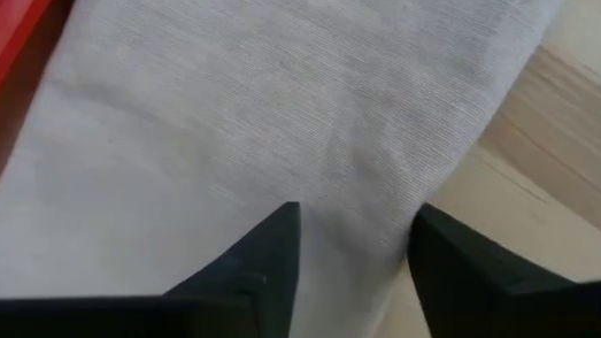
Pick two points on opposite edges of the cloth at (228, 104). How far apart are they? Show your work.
Actual size ~ 11.6 cm
Endpoints: (65, 30), (428, 195)
Size in the image = sqrt((428 - 65)**2 + (195 - 30)**2) = 399 px
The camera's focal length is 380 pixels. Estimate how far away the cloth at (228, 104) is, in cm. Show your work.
Depth = focal length * actual size / size in the image = 380 * 11.6 / 399 = 11.0 cm
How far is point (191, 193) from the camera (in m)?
0.110
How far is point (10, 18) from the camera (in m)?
0.095
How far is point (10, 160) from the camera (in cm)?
11.7
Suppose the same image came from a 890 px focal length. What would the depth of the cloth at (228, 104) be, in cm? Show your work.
Depth = focal length * actual size / size in the image = 890 * 11.6 / 399 = 25.9 cm
